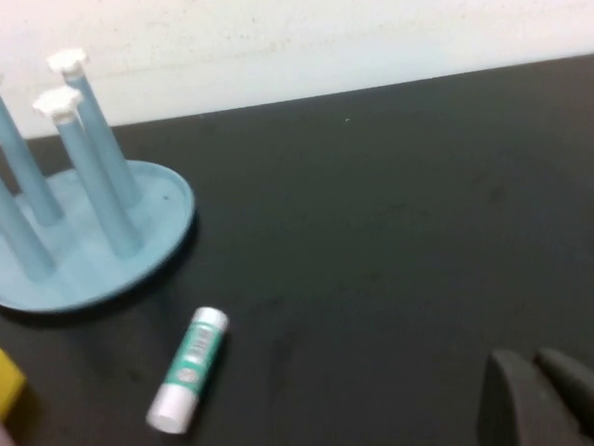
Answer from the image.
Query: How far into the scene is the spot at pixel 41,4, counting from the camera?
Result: It's about 52.0 cm away.
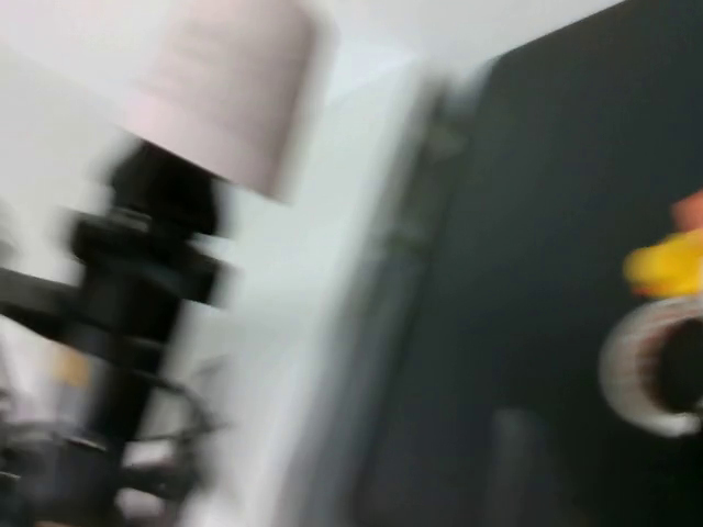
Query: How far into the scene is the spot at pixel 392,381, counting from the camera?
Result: It's about 66.6 cm away.
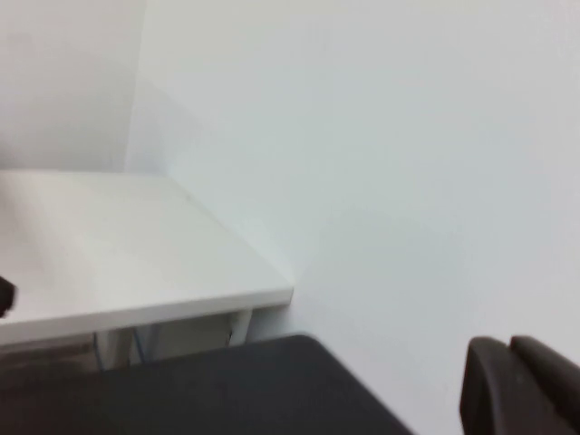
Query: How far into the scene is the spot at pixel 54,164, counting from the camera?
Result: It's about 152.6 cm away.
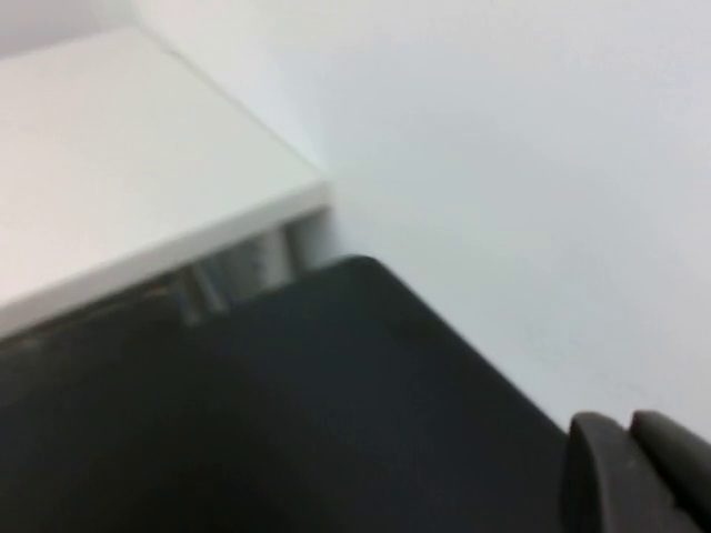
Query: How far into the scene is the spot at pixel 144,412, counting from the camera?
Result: It's about 57.5 cm away.
